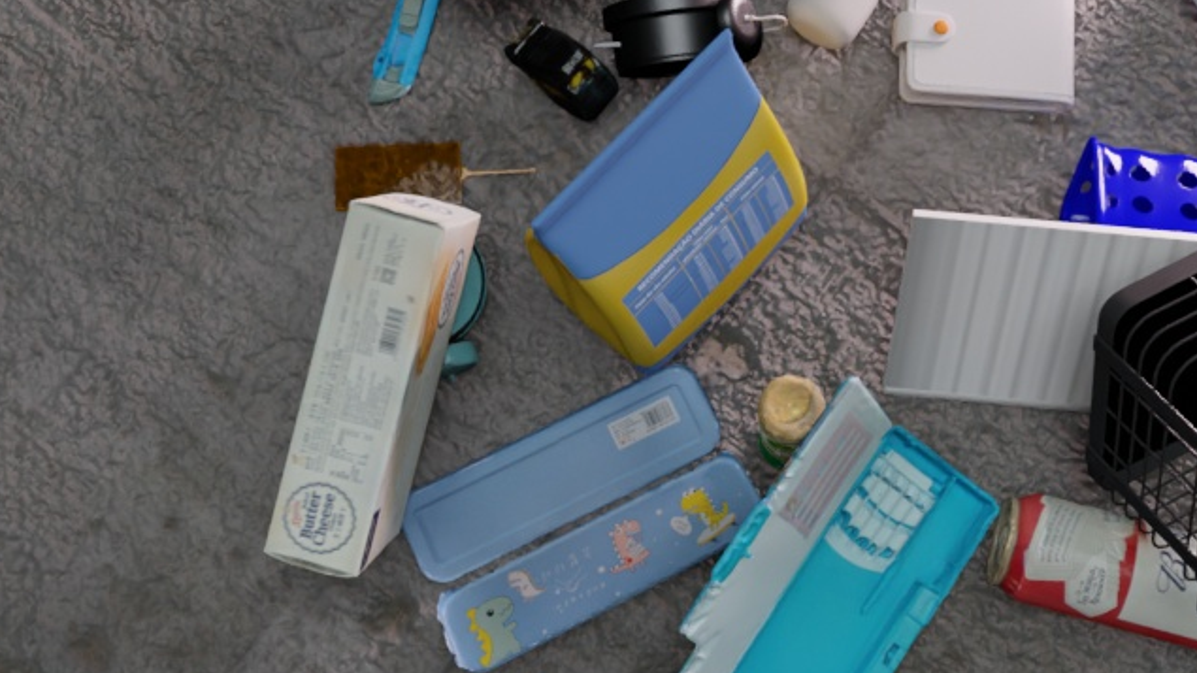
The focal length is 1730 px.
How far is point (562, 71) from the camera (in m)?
1.095
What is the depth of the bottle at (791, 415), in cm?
103.5
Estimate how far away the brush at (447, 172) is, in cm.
112.3
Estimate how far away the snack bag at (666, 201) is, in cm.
101.8
